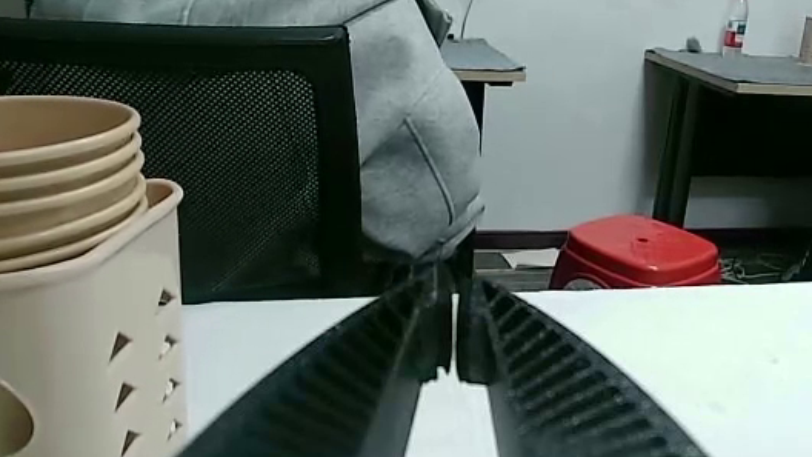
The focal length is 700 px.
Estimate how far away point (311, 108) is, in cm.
48.5
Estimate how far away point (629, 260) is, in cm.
102.3
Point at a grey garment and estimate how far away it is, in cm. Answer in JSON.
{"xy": [263, 13], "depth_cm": 57.7}
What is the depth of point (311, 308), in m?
0.43
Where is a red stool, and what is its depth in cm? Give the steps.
Location: (640, 250)
Opposite edges: (559, 253), (718, 249)
Span in the image = sqrt((718 - 559)^2 + (253 - 249)^2) = 159 px
Actual span: about 23.9 cm
Depth = focal length * actual span / span in the image = 700 * 23.9 / 159 = 105.2 cm
